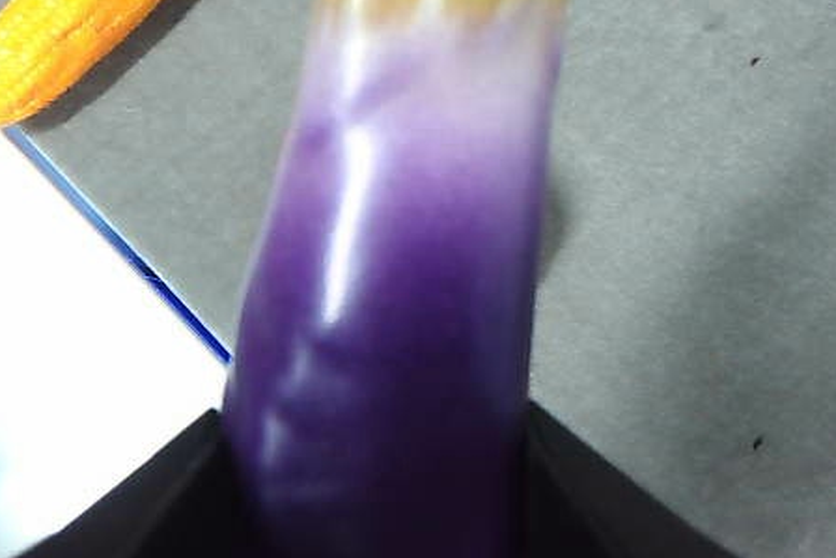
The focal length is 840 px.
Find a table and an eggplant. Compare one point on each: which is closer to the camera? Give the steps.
Table: at (687, 252), depth ≈ 35.9 cm
Eggplant: at (398, 308), depth ≈ 9.6 cm
Comparison: 9.6 < 35.9
Answer: eggplant
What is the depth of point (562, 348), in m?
0.353
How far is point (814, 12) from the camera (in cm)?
38.0
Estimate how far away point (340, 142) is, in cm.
9.9
